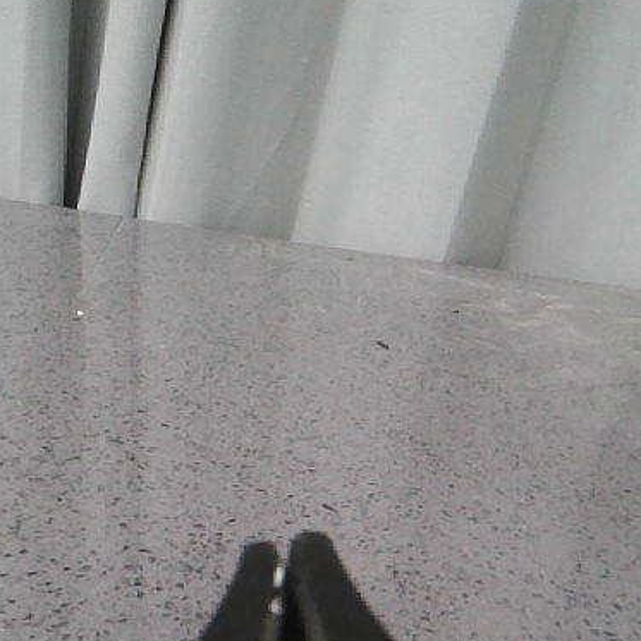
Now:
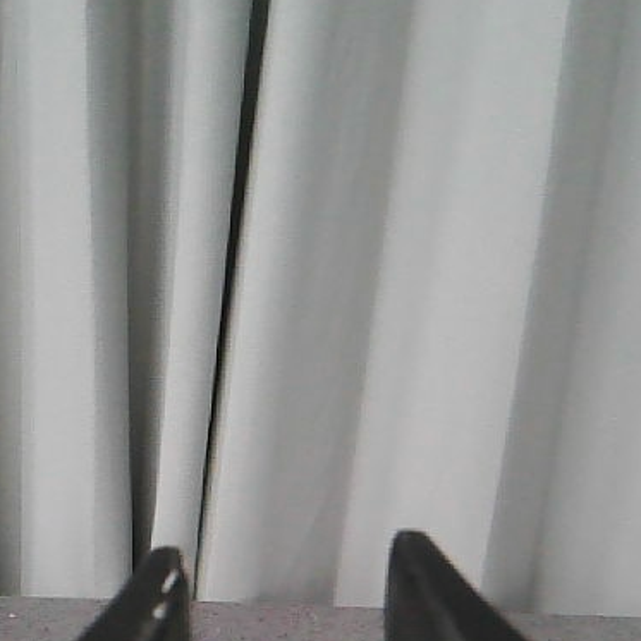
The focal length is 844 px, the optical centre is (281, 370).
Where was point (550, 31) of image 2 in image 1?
out of view
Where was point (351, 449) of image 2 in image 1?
[327, 66]
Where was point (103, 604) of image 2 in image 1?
[29, 204]
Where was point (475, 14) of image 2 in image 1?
out of view
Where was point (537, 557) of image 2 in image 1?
[512, 223]
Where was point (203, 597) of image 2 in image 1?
[145, 216]
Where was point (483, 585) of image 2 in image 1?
[454, 237]
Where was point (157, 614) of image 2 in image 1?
on the gripper
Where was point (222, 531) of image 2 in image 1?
[173, 134]
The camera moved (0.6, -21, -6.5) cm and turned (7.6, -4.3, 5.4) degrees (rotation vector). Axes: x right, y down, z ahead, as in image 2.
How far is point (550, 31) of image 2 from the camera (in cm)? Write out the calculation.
Match in image 1: out of view, so can't triangulate
Estimated depth ≈ 57.8 cm
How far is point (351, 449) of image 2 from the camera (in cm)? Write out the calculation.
Match in image 1: (327, 66)
Lens distortion: small
With the camera's turn undone = (327, 66) rotated by (-7.6, 4.3, -5.4) degrees = (365, 180)
Disparity in y = 180 - 449 = -269 px
Pixels from centre = 180 - 370 = -190 px
Depth = (focal length · move down - pixels from centre · move ahead) / disparity = (844 · (-21) - (-190) · (-6.5)) / (-269) = (-17724 - 1235) / (-269) = -18959 / (-269) = 70.5 cm
